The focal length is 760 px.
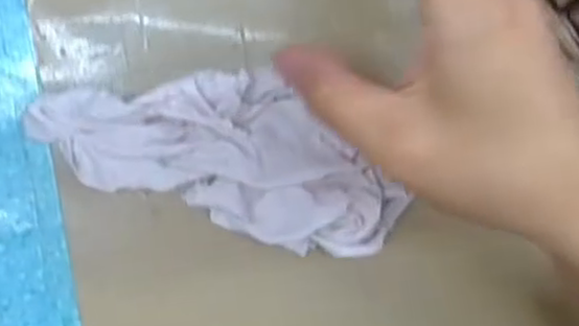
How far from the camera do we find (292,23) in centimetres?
31.9

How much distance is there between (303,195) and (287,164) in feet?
0.047

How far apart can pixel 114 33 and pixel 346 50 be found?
0.315ft

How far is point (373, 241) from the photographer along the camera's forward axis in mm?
316

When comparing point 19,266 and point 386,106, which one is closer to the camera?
point 386,106

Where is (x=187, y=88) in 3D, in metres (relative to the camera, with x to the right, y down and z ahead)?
(-0.040, -0.030, 0.297)

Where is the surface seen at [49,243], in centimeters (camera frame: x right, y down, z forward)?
(-10.0, 3.4, 30.8)

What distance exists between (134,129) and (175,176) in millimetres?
26

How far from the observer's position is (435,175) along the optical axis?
0.237 meters

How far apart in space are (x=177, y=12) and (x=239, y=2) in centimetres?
2.7

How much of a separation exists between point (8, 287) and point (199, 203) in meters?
0.086

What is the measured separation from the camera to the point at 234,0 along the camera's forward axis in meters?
0.317

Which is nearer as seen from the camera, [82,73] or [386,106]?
[386,106]

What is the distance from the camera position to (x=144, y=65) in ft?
1.018

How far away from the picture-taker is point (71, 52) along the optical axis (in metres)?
0.305

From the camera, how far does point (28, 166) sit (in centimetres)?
30.4

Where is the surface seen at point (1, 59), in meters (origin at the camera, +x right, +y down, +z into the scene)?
(-0.117, -0.042, 0.299)

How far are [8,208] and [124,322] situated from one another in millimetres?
151

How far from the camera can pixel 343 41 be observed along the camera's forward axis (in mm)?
317

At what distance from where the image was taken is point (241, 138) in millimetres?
307

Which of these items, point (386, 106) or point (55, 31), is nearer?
point (386, 106)
